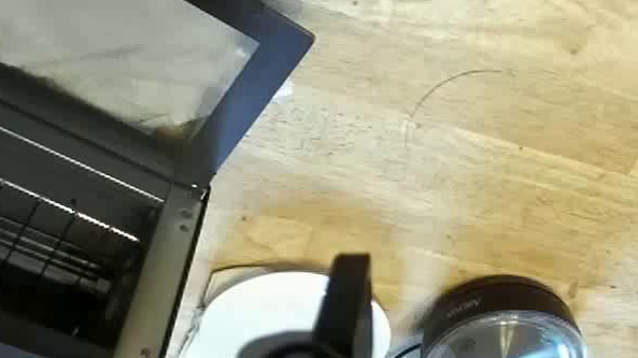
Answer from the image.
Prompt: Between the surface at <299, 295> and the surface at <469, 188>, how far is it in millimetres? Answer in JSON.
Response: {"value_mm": 184}

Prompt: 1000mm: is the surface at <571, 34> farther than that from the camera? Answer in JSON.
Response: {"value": false}

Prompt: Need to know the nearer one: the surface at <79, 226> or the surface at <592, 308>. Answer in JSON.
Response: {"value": "surface at <79, 226>"}

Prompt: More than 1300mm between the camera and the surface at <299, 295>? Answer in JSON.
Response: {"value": false}

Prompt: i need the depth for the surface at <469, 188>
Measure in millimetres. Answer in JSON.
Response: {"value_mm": 671}

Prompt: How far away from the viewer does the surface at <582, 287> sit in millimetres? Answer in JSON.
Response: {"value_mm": 739}

